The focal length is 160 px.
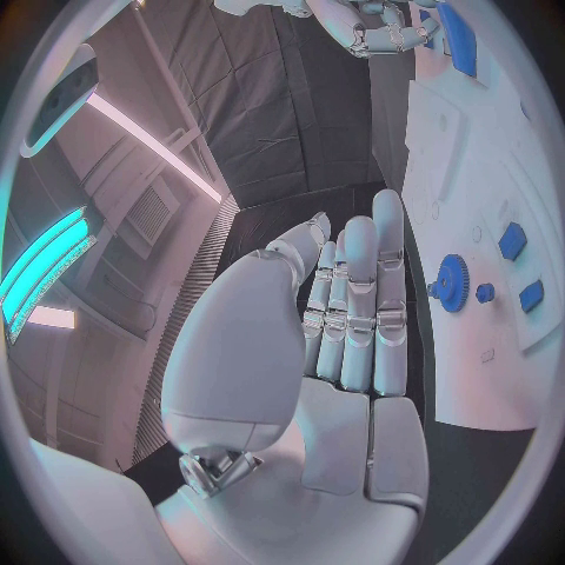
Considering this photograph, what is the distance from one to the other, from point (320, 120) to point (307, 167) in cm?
30.7

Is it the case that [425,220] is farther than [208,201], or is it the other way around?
[208,201]

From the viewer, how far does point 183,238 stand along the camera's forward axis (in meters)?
1.558

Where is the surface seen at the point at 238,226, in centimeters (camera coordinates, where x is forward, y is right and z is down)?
(134.2, -41.8, -40.3)

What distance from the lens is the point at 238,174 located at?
3.855 feet

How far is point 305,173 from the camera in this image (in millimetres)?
1120

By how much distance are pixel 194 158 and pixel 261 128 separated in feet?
4.863

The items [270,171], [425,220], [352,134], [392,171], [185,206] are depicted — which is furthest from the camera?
[185,206]

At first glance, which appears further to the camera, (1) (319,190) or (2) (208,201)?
(2) (208,201)

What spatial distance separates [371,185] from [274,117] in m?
0.803

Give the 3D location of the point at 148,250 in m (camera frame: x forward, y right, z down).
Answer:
(1.367, -1.509, -0.295)

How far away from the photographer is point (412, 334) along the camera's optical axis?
63.8cm

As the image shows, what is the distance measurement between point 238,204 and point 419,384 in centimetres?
168.6

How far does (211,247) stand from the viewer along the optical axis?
4.589 ft

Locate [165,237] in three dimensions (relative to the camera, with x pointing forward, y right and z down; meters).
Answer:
(1.512, -1.392, -0.430)

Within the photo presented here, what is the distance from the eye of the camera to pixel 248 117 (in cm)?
83.6

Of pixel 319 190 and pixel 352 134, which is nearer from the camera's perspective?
pixel 352 134

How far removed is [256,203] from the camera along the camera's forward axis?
1373 millimetres

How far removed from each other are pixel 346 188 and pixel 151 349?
1995 mm

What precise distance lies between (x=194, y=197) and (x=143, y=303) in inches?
50.31

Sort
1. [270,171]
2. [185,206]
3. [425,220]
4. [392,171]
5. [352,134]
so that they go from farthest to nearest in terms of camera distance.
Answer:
[185,206] > [270,171] > [352,134] > [392,171] > [425,220]

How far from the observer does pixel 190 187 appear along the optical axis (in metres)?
1.752

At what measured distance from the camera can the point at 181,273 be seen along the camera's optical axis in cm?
140.4
